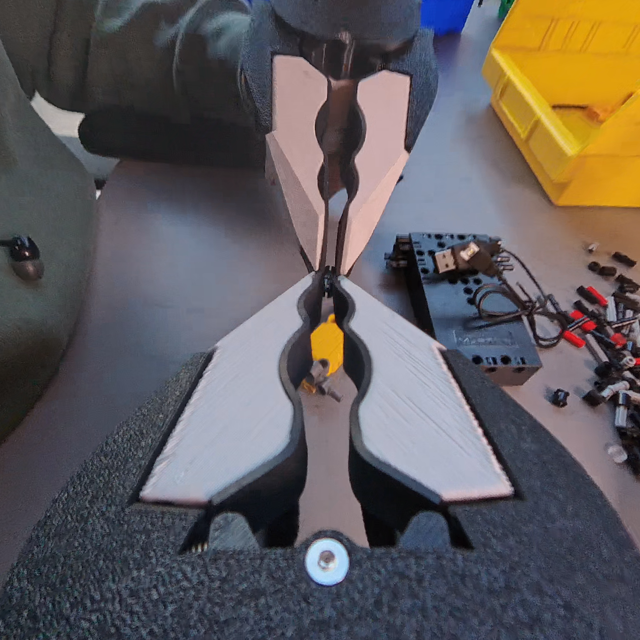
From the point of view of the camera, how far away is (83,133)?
1.075ft

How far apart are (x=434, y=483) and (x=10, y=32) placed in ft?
1.27

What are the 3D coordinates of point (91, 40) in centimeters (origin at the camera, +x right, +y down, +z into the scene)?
(-16.9, -20.8, 28.8)

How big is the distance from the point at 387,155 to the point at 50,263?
0.634ft

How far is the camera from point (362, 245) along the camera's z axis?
164mm

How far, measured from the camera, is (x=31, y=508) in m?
0.17

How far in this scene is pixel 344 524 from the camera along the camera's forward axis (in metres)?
0.18

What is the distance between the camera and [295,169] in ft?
0.52

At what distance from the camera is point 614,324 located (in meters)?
0.24

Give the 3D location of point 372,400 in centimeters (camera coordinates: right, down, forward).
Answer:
(1.2, 1.7, 8.2)

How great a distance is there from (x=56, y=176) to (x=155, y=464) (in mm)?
267

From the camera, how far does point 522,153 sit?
1.195 ft

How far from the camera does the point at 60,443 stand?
192 mm

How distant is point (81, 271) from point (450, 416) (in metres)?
0.24

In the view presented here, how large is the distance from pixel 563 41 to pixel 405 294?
0.36 meters

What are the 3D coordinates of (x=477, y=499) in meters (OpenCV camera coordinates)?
(0.026, 0.030, 0.063)

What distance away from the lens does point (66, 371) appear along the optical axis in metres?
0.21
